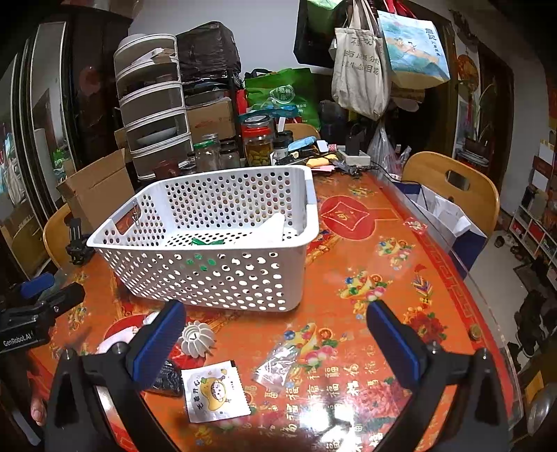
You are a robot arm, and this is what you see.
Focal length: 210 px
[request] Judging by depth only, is pixel (x=365, y=370) nearer to the viewer than pixel (x=270, y=152)? Return JSON.
[reply] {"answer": true}
[request] Judging by depth only, is pixel (x=257, y=324) nearer to the viewer than pixel (x=290, y=64)? Return JSON.
[reply] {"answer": true}
[request] Judging by depth only, is pixel (x=307, y=360) nearer to the viewer than pixel (x=292, y=407)? Return JSON.
[reply] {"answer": false}
[request] depth from camera for pixel (x=325, y=387)
Give it in inches. Return JSON.
[reply] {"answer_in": 6.9}
